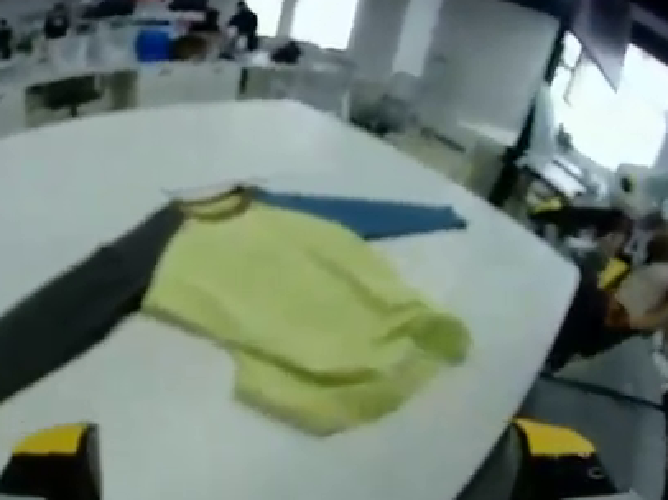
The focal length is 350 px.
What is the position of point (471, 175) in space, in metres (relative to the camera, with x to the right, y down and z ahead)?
(0.984, -0.544, 2.337)

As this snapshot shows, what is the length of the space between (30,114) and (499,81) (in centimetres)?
493.5

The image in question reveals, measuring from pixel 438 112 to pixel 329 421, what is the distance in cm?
500.4

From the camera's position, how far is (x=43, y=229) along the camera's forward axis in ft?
1.25

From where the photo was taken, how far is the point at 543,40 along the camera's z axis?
3243 millimetres

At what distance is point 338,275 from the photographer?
1.500 feet

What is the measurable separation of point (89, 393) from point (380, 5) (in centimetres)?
486.1

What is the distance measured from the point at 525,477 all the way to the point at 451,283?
1.539ft

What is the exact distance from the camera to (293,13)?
483.8 centimetres

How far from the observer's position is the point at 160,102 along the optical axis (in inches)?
81.09

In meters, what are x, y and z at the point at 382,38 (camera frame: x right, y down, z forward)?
(0.671, -2.710, 3.876)

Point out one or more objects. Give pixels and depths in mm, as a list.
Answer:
- white tabletop (58, 193): 458 mm

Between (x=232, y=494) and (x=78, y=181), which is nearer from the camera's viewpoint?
(x=232, y=494)

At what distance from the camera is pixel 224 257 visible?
0.43m

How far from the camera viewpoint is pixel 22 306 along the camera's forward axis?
268mm

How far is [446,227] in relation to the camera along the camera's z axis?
678mm

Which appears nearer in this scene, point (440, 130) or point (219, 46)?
point (219, 46)

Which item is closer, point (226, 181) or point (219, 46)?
point (226, 181)
